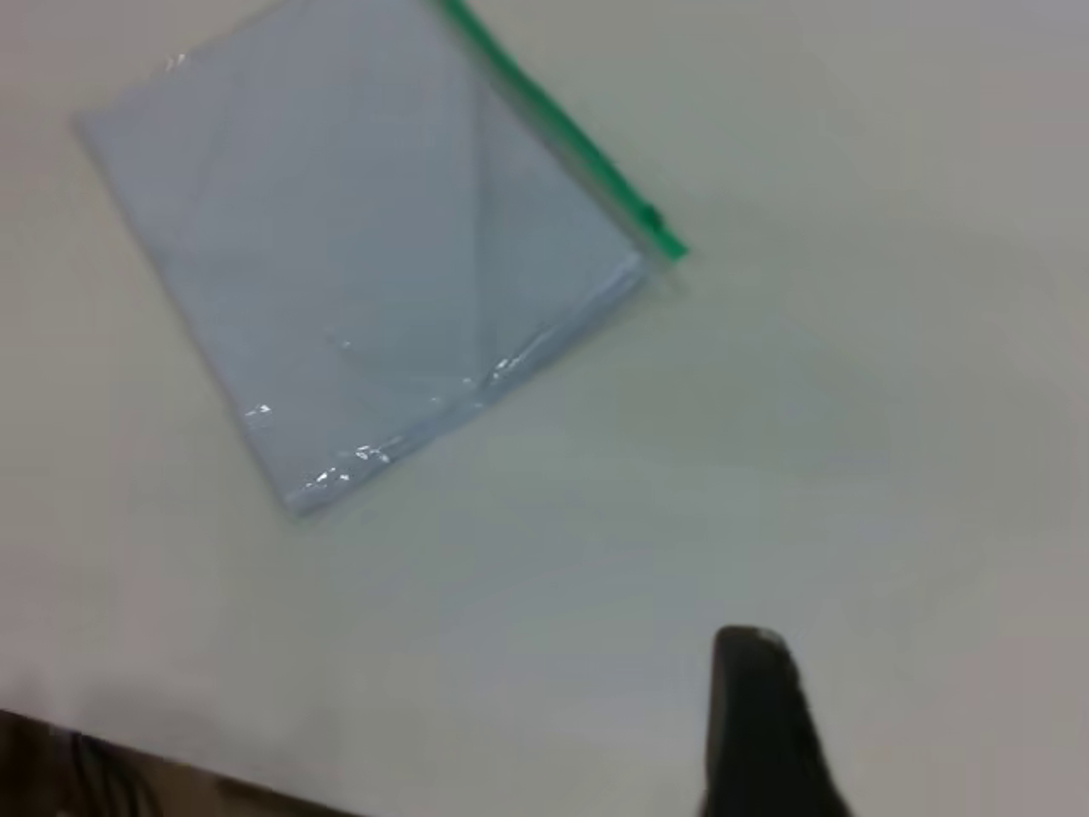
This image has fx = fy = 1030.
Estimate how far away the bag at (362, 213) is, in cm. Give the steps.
Real span ~ 23.7 cm
Edges: (185, 323), (548, 99)
Span in pixels = sqrt((548 - 185)**2 + (323 - 99)**2) = 427 px
Depth = focal length * real span / span in pixels = 1030 * 23.7 / 427 = 57.2 cm
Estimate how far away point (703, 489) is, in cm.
48.6
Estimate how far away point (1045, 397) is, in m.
0.481
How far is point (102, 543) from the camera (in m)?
0.519
